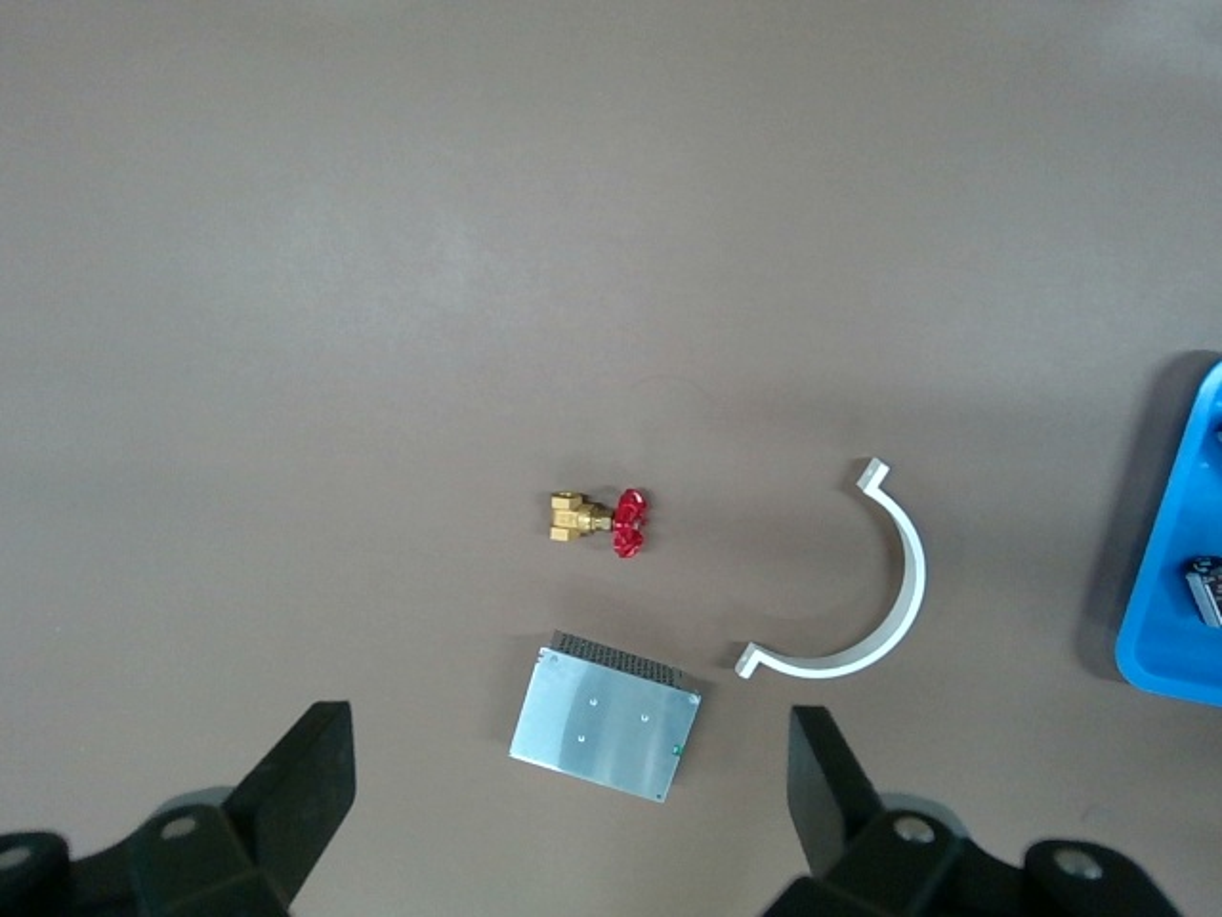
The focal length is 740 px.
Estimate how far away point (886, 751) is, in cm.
60.8
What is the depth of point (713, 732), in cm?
61.3
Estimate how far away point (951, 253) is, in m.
0.542
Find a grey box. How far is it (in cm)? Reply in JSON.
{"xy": [608, 715], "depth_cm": 57.6}
